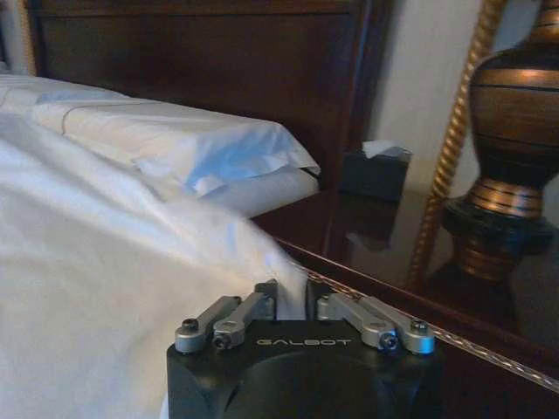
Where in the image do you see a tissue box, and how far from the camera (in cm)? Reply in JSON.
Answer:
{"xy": [376, 169], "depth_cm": 64.4}

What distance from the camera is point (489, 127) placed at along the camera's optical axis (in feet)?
1.581

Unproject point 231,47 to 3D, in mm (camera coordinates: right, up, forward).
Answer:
(-128, 494, 1015)

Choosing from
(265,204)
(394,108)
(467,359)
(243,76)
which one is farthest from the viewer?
(243,76)

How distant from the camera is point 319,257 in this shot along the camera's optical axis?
0.437 m

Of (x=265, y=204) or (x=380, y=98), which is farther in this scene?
(x=380, y=98)

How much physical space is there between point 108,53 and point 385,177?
1.277 m

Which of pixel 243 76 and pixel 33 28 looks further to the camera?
pixel 33 28

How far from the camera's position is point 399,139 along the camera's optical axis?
0.846 metres

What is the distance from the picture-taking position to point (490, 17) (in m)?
0.631

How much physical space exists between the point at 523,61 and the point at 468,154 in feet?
1.080

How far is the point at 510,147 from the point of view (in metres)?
0.469

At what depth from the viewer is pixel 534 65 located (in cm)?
42.1

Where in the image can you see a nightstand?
[393, 252]

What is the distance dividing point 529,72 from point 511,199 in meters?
0.179

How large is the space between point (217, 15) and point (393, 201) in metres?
0.785

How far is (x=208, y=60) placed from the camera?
1083 mm

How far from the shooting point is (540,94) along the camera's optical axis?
1.377 ft

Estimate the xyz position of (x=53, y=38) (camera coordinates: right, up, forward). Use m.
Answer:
(-1.042, 0.823, 1.599)
